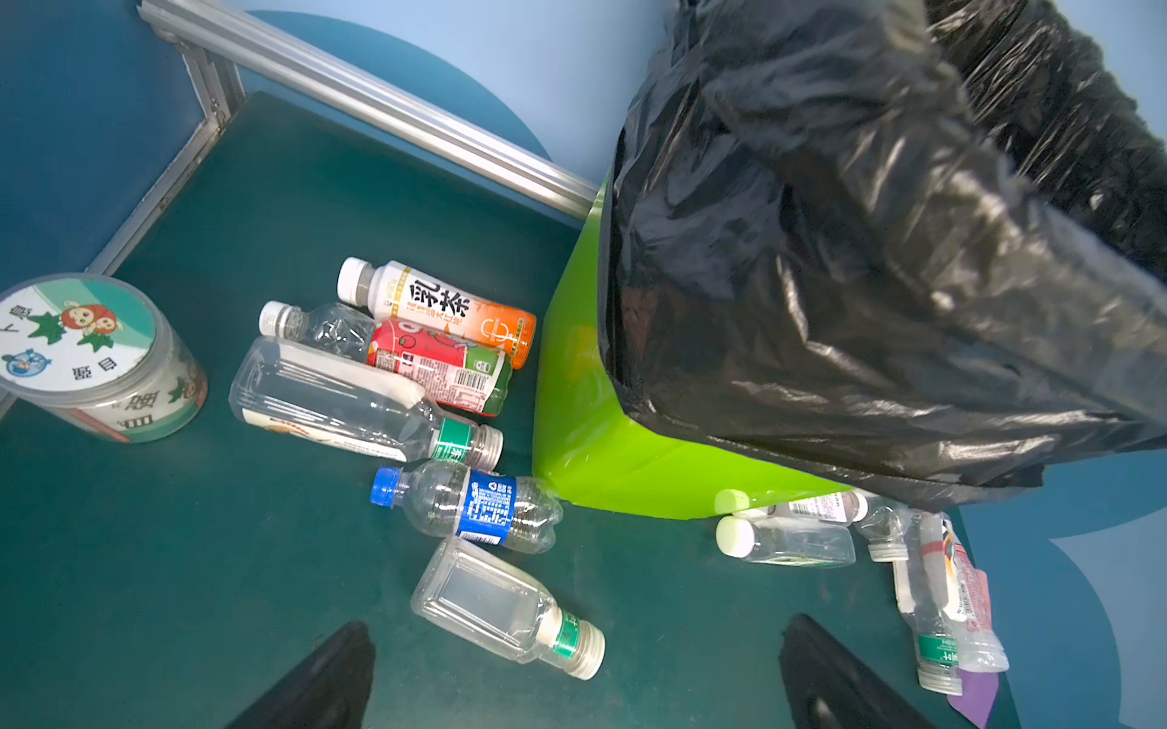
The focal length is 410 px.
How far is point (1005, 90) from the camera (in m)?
0.277
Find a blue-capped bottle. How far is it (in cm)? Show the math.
Location: (471, 505)
Edges: (373, 484), (558, 522)
Apparent size = √((558 − 373)² + (522 − 484)²) = 189 px
Physical size ≈ 15.3 cm
Distance from the camera = focal length × physical size / apparent size = 410 × 15.3 / 189 = 33.2 cm
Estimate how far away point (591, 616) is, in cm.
39.0
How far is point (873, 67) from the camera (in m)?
0.096
